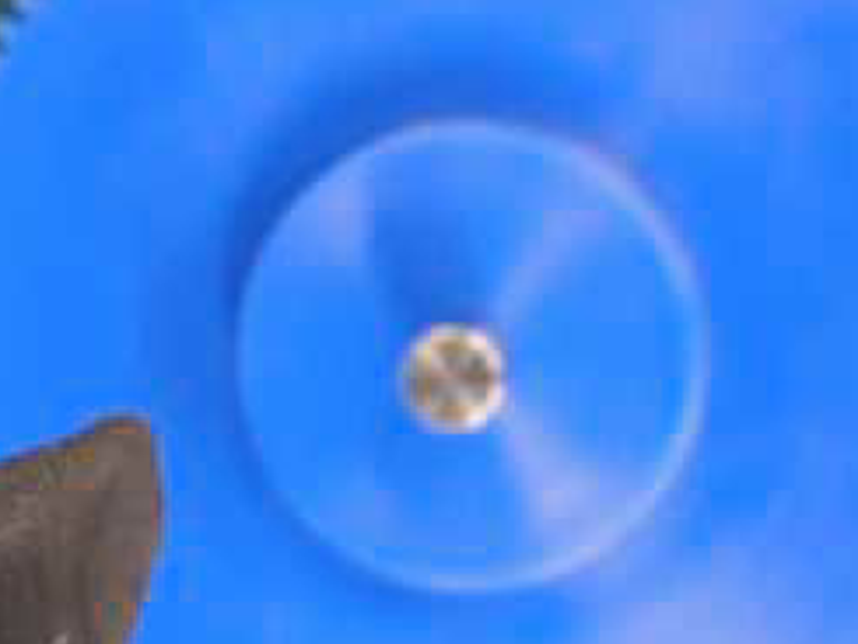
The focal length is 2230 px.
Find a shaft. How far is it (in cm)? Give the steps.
Pixel: (457, 379)
Opposite edges: (451, 327), (451, 432)
Span in pixels = 432 - 327 = 105 px
Physical span ~ 1.2 cm
Depth = focal length * physical span / span in pixels = 2230 * 1.2 / 105 = 25.5 cm
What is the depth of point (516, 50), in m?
0.283
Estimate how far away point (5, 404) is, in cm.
29.1
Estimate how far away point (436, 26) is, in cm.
28.3
